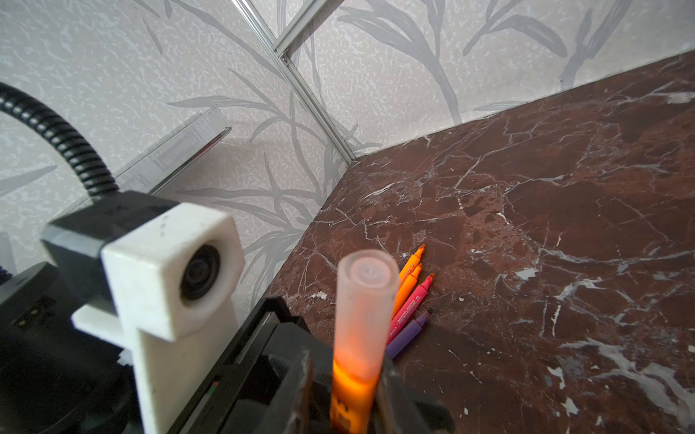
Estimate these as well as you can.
Question: How far is the purple pen at <406, 335> displaced sideways from the gripper fingers? Tell me briefly.
Answer: 0.091 m right, approximately.

Question: What is the forward (approach-axis) distance from the jaw tips to the purple pen at <406, 335>? Tell me briefly.
Answer: Around 0.156 m forward.

Question: How big is the sideways gap from the hand to the orange pen at <411, 279>, and which way? Tell me briefly.
Answer: 0.113 m right.

Question: How far in the gripper's pointing direction does the orange pen at <411, 279> lie beyond the fingertips? Tell me briefly.
Answer: Around 0.226 m to go.

